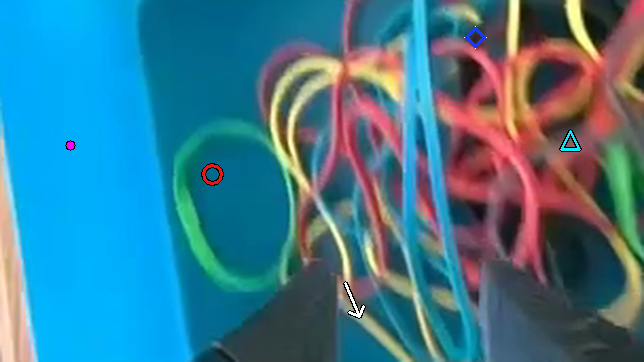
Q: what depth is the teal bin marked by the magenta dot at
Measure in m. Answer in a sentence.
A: From the viewpoint of this photo, the teal bin marked by the magenta dot is 0.247 m away.
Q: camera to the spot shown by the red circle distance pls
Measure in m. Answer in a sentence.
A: Relative to the camera, the spot shown by the red circle sits at a depth of 0.271 m.
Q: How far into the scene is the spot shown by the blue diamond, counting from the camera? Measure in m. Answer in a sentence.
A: The camera's distance to the spot shown by the blue diamond comes out to 0.192 m.
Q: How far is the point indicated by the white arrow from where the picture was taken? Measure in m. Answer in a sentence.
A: The camera is separated from the point indicated by the white arrow by 0.245 m.
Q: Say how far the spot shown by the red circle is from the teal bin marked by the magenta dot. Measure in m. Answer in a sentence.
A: Going straight from the spot shown by the red circle to the teal bin marked by the magenta dot covers 0.053 m.
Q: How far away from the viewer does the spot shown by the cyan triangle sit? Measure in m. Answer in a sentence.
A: In this image, the depth of the spot shown by the cyan triangle is roughly 0.182 m.
